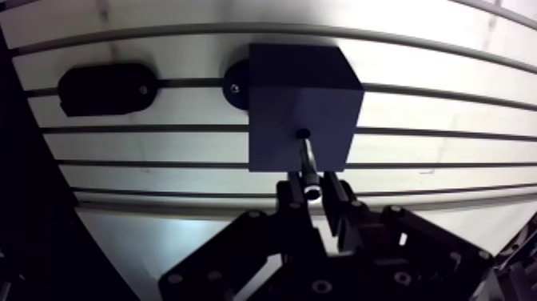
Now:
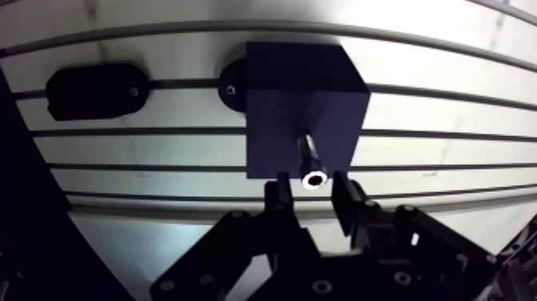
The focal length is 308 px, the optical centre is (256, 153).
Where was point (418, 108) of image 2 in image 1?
[414, 107]
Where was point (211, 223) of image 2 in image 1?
[215, 219]
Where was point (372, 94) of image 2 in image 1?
[366, 93]
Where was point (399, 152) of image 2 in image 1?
[397, 150]
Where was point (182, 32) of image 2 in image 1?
[189, 34]
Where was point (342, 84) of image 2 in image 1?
[338, 83]
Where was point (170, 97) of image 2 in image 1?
[177, 95]
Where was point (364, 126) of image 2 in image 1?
[359, 125]
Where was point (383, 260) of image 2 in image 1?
on the gripper
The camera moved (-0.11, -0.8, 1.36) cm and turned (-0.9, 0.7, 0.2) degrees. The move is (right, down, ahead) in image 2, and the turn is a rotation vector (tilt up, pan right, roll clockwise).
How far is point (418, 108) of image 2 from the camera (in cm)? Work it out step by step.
In image 1: (414, 107)
Lens distortion: too large to triangulate
Depth ≈ 26.3 cm
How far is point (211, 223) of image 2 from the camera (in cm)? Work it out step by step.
In image 1: (215, 219)
Lens distortion: small
With the camera's turn undone = (215, 219) rotated by (0.9, -0.7, -0.2) degrees = (212, 214)
Parallax in y = 214 − 223 = -9 px, too small to triangulate
Depth ≈ 36.1 cm
